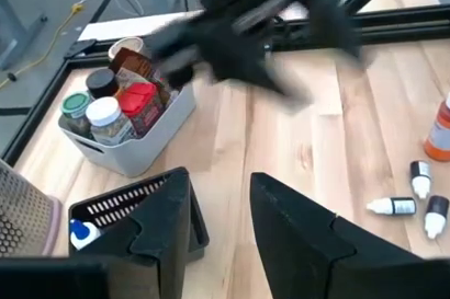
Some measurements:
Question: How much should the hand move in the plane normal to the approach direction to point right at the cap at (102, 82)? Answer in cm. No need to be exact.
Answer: Left 14 centimetres and down 6 centimetres

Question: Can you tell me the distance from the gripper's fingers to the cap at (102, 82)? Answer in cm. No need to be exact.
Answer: Approx. 43 centimetres

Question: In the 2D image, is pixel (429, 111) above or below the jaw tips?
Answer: Above

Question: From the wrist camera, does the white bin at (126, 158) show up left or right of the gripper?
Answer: Left

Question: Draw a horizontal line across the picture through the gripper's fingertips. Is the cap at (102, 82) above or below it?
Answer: Above

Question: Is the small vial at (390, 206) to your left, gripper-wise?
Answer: No

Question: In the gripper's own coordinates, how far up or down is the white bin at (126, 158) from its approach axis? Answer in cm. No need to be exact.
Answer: Down 15 centimetres

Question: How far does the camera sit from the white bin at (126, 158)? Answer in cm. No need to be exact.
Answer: Approx. 49 centimetres

